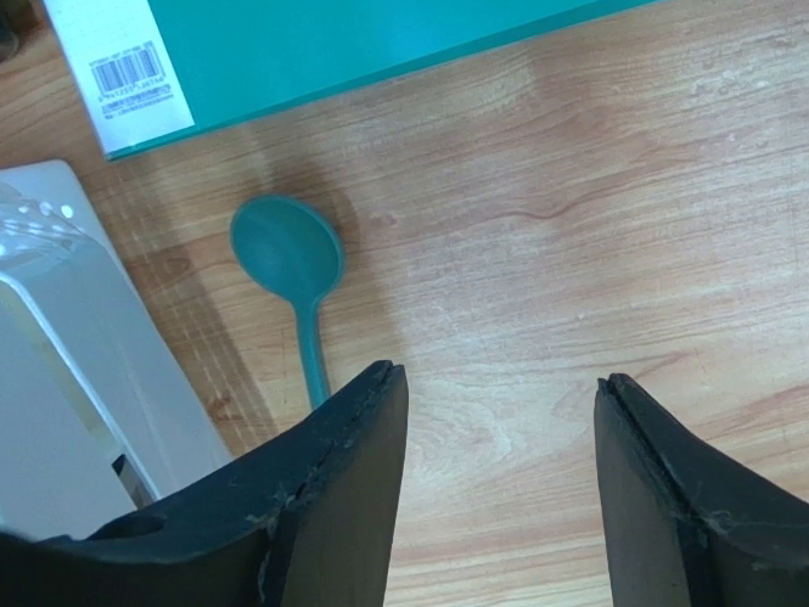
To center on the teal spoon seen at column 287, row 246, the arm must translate left.
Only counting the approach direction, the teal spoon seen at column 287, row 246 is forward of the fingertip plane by 4.3 inches.
